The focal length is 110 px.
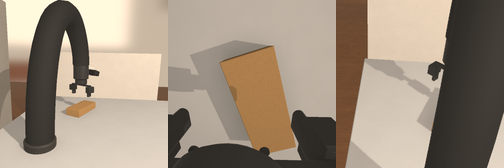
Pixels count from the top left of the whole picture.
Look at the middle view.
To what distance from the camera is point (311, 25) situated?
0.146 meters

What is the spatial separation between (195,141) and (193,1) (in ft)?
0.743

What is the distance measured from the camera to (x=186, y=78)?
0.547ft

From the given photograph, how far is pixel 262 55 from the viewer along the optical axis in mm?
127

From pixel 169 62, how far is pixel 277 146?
0.207 metres

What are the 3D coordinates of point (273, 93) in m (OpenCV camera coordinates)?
(0.028, 0.012, 0.143)

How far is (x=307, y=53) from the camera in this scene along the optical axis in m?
0.158

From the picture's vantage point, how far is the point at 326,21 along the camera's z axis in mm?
145

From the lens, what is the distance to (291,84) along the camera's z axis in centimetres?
17.3

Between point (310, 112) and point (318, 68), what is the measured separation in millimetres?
76

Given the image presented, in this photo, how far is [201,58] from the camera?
0.516 feet

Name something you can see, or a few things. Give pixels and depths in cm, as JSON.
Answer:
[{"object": "box", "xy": [260, 98], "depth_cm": 14.5}]

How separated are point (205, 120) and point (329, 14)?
0.244 meters

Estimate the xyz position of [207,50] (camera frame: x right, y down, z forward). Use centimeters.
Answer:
(-6.2, -4.7, 15.4)

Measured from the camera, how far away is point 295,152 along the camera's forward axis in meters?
0.221
